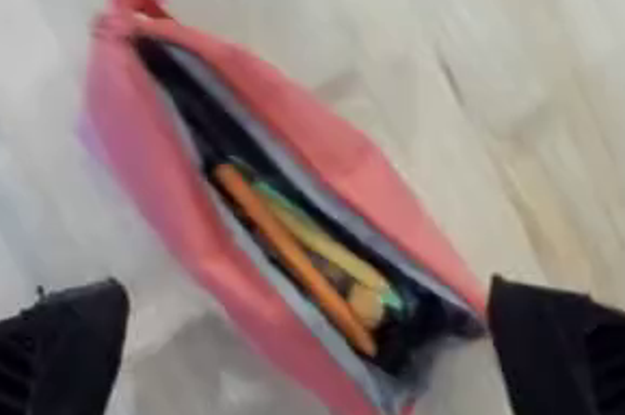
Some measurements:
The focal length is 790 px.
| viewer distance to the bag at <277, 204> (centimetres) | 37.7 |
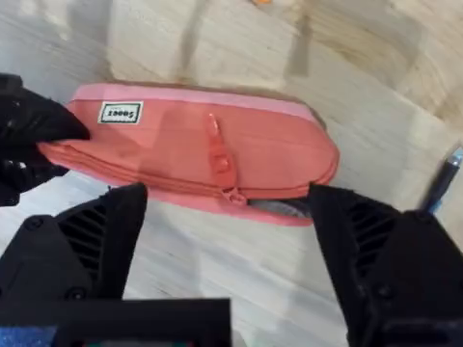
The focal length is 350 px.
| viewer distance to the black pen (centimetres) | 30.1 |
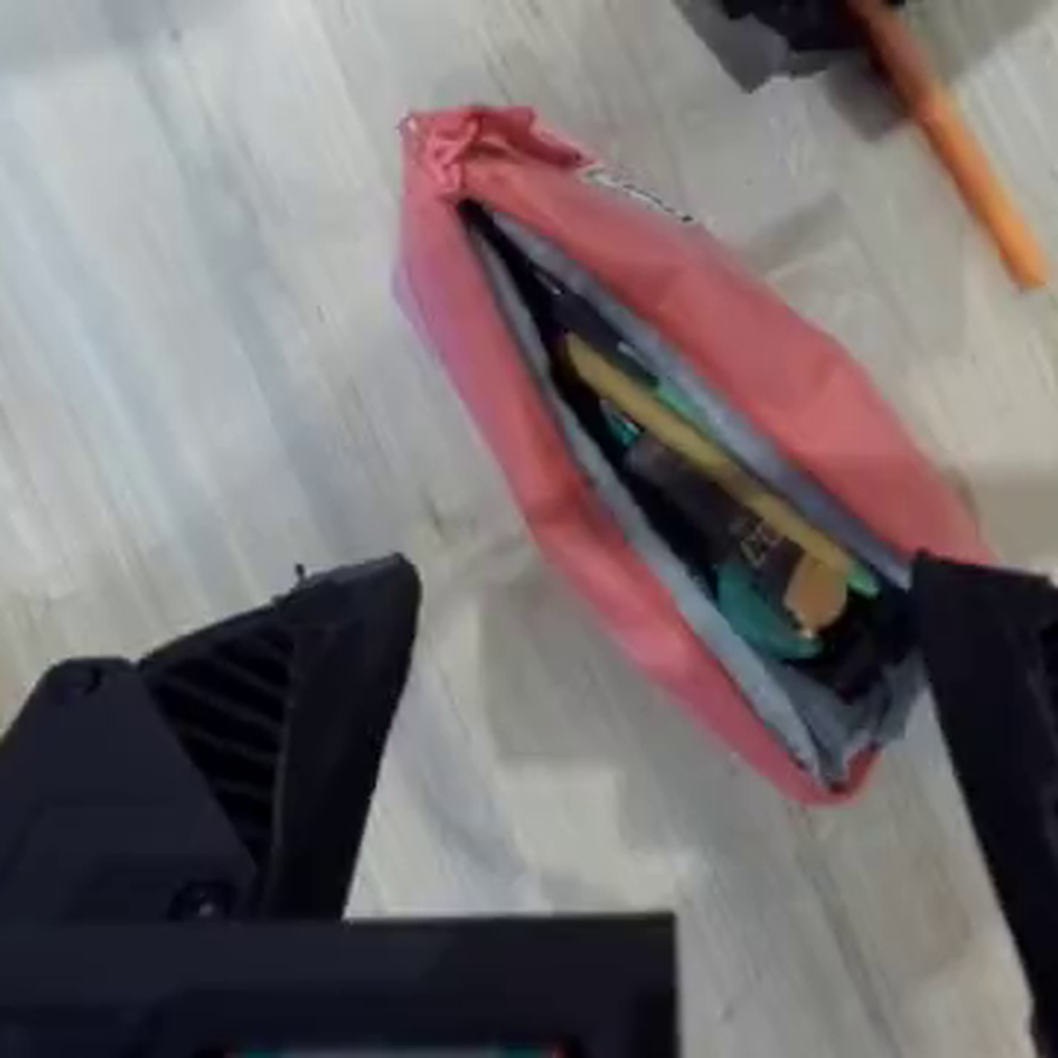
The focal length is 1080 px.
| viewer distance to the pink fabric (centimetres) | 29.0 |
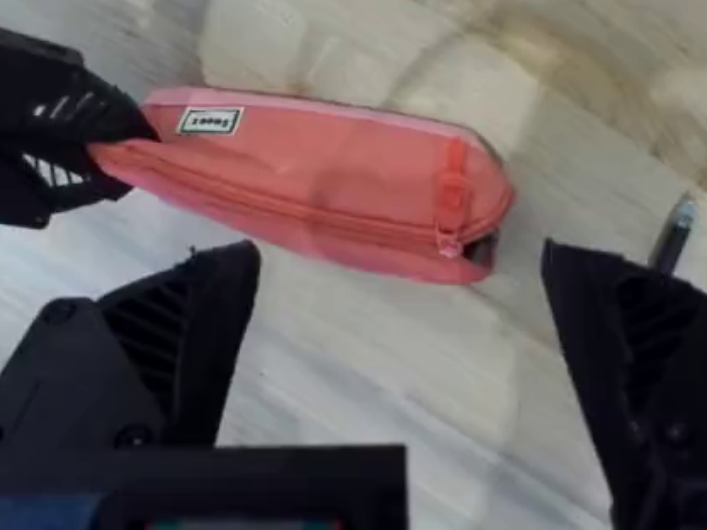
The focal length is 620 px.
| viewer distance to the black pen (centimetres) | 36.9 |
